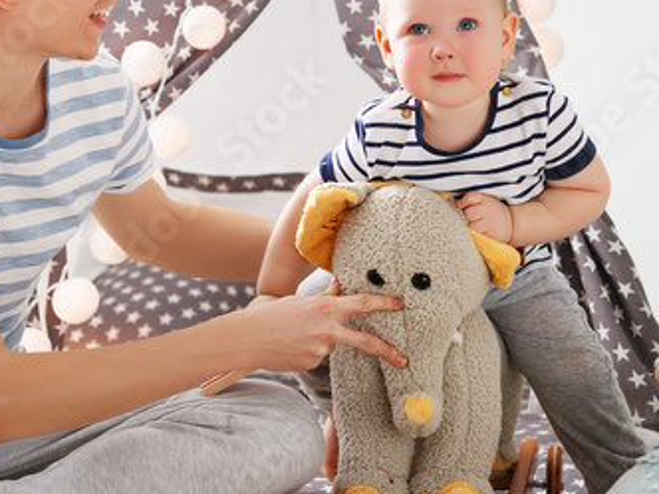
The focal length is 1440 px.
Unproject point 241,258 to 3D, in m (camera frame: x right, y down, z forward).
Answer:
(-0.11, 0.01, 1.90)

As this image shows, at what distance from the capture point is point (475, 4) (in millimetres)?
1588

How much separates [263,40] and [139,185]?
58 centimetres

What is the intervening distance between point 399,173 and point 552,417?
41cm

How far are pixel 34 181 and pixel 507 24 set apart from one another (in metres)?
0.56

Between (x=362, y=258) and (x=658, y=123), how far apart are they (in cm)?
173

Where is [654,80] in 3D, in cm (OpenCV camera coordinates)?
(71, -36, 311)

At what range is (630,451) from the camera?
1.84 m

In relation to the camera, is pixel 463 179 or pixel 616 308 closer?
pixel 463 179

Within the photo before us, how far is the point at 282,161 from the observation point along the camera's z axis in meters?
2.35

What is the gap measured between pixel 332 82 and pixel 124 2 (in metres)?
0.36

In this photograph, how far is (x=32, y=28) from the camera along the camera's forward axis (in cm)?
154

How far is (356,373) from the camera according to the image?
1.61m

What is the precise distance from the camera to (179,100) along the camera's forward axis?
92.0 inches

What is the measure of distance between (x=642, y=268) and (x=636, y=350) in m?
0.89

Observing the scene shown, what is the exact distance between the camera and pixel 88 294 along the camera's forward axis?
215 centimetres

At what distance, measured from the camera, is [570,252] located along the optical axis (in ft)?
7.60

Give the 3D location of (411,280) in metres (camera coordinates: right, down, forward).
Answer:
(0.09, 0.04, 1.56)

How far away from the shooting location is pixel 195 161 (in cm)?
236

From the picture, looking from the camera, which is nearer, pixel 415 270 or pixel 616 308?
pixel 415 270
